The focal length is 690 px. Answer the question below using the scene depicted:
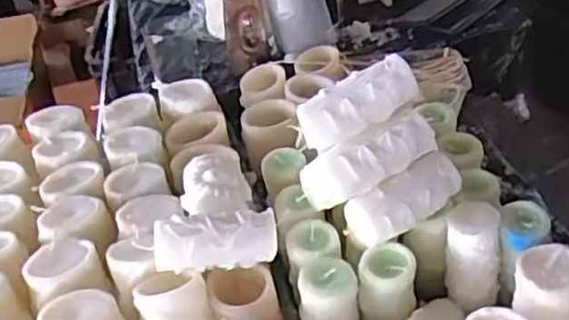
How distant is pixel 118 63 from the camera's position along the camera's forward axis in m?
1.540

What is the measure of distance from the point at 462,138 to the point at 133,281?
37.6cm

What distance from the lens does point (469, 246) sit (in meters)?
0.620

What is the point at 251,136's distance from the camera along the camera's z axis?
84.1 centimetres

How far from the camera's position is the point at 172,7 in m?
1.220

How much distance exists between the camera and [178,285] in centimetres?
63.5

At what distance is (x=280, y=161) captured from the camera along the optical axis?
0.747 meters

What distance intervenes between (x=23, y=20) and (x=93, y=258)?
1453 mm

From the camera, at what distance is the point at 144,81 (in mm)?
1017

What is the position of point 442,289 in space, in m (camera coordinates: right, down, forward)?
(0.157, 0.129, 0.687)

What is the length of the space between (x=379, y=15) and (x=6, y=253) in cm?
67.9

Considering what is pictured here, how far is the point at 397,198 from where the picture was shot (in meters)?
0.630

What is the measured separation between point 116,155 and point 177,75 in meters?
0.242

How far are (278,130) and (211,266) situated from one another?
0.252 metres

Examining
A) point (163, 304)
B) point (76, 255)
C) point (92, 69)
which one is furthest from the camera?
point (92, 69)

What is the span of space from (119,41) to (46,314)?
111.3 cm

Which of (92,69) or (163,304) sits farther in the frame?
(92,69)

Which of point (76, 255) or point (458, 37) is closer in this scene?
point (76, 255)

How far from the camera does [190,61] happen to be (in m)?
1.013

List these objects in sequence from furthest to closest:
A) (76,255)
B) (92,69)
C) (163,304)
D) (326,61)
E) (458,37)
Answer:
(92,69) > (458,37) > (326,61) > (76,255) > (163,304)

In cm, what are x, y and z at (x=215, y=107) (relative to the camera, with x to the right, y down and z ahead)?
(-8.7, -6.6, 86.8)

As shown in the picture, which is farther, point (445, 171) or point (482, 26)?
point (482, 26)

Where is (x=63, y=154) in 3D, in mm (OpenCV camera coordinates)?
(-254, -7, 797)
